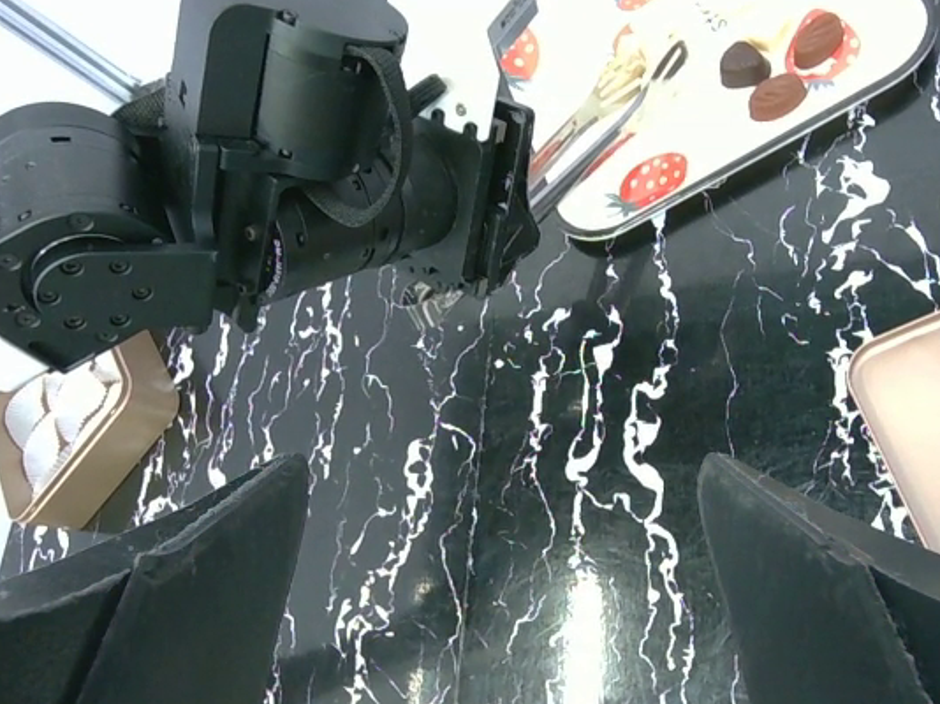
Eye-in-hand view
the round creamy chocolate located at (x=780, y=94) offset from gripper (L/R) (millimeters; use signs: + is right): +182
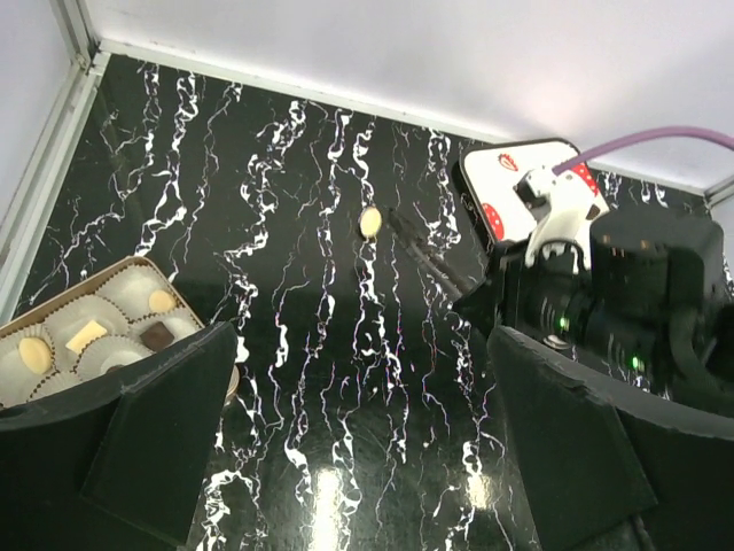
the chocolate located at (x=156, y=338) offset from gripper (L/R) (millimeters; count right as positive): -230
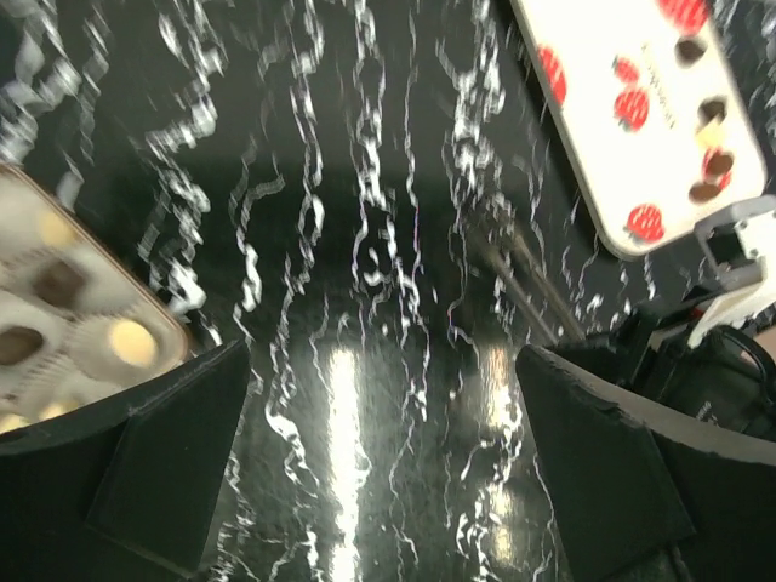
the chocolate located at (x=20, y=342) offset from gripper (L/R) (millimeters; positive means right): -258
